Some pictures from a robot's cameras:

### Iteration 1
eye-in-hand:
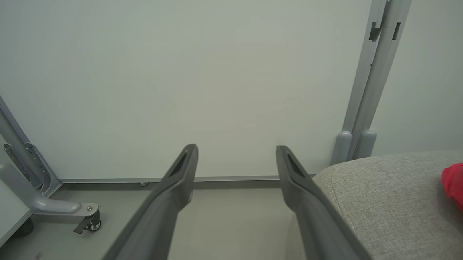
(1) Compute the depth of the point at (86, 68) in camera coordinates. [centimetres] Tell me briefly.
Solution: Roughly 46.7 centimeters.
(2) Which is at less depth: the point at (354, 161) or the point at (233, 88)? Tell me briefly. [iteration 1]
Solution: the point at (354, 161)

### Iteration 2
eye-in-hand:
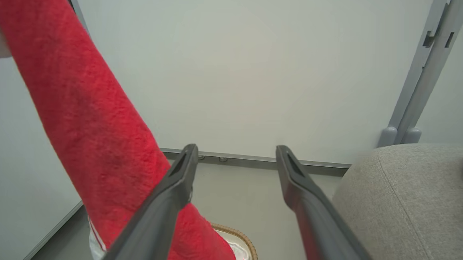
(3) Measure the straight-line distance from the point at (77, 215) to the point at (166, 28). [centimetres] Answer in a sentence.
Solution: It comes to 70.2 centimeters.
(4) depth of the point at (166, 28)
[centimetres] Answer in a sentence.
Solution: Its depth is about 56.9 centimeters.
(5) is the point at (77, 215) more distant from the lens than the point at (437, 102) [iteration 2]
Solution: yes

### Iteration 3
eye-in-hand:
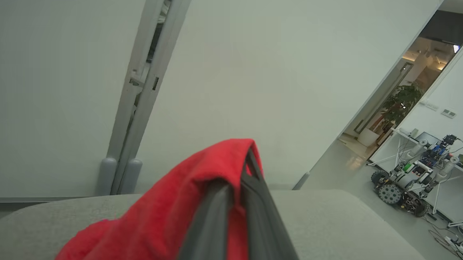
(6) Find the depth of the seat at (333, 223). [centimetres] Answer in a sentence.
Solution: It's 52.4 centimeters away.

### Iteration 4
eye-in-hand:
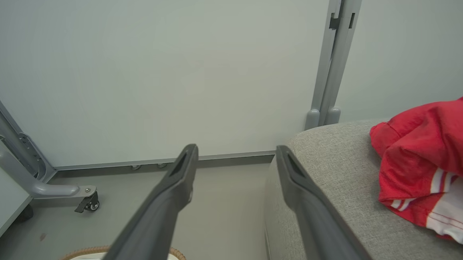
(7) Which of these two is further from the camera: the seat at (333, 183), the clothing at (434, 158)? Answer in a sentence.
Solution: The seat is further away.

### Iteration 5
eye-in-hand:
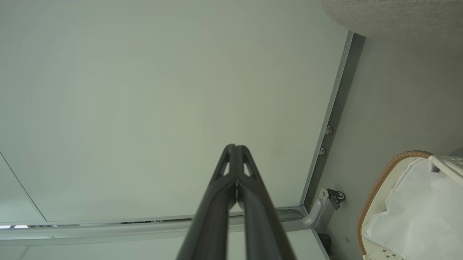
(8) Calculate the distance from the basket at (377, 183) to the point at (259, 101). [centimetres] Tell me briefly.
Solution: Roughly 39.1 centimeters in a straight line.
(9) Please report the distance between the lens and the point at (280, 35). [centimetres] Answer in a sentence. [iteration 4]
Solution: It's roughly 49.5 centimeters from the lens.
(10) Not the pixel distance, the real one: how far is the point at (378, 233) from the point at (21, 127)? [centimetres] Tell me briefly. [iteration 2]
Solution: Roughly 74.6 centimeters in a straight line.
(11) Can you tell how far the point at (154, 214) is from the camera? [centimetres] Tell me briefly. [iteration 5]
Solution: Roughly 85.5 centimeters.
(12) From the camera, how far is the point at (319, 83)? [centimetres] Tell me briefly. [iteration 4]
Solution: 57.1 centimeters from the camera.
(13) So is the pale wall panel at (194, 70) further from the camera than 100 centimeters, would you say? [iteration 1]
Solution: no
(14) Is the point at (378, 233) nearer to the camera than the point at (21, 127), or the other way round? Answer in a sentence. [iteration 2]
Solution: The closer one is the point at (378, 233).
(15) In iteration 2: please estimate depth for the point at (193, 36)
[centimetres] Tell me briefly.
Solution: About 56.5 centimeters.
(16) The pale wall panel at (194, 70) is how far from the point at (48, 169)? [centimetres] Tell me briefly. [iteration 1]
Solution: approx 62.9 centimeters
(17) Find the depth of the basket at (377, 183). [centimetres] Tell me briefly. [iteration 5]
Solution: Estimated at 39.8 centimeters.
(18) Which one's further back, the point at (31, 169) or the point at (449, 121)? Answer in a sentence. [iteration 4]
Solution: I'd go with the point at (31, 169).
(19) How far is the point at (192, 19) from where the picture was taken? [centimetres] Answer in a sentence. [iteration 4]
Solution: I'd say 46.6 centimeters.
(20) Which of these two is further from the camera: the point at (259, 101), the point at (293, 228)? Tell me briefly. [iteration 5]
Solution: Probably the point at (293, 228).
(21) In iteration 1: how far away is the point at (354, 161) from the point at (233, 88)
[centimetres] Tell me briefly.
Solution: Roughly 30.0 centimeters.
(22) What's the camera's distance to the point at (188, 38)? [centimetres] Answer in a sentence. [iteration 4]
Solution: I'd say 48.9 centimeters.
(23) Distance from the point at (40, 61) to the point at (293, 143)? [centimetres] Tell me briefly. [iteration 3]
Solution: Around 88.2 centimeters.
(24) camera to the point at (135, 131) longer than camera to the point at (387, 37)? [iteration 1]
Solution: yes
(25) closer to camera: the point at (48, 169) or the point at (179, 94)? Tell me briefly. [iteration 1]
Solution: the point at (179, 94)
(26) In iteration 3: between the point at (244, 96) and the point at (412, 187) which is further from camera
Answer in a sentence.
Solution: The point at (412, 187) lies farther out.
